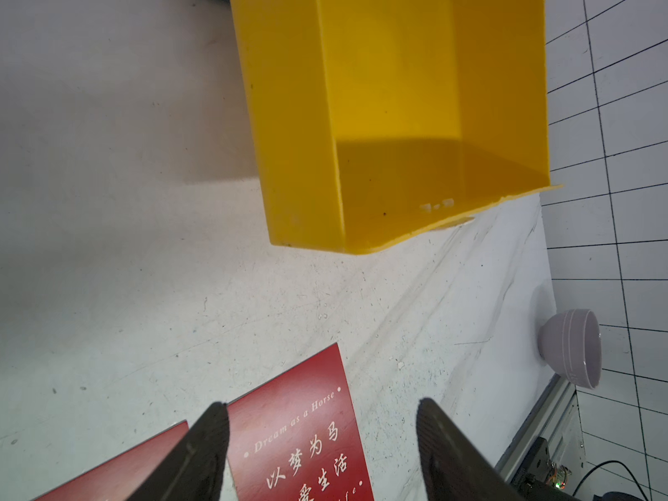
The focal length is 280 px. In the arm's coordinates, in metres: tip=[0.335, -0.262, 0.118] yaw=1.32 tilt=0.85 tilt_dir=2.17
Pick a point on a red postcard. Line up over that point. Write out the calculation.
Red postcard: pixel (295, 453)
Spot straight below the gripper: (217, 355)
Offset right in the image: about 0.058 m
Offset up in the image: about -0.070 m
Image right, in the arm's axes = (cos(yaw), sin(yaw)) = (cos(1.32), sin(1.32)) = (0.248, 0.969)
Image up, in the arm's axes = (-sin(yaw), cos(yaw)) = (-0.969, 0.248)
Move = offset right * image right + offset up * image up = 0.058 * (0.248, 0.969) + (-0.070) * (-0.969, 0.248) = (0.082, 0.039) m
Target = tip + move = (0.335, -0.262) + (0.082, 0.039) = (0.417, -0.223) m
Distance to move = sqrt(0.082^2 + 0.039^2) = 0.091 m
Lined up before moving (within 0.02 m)? 0.091 >= 0.02, so no
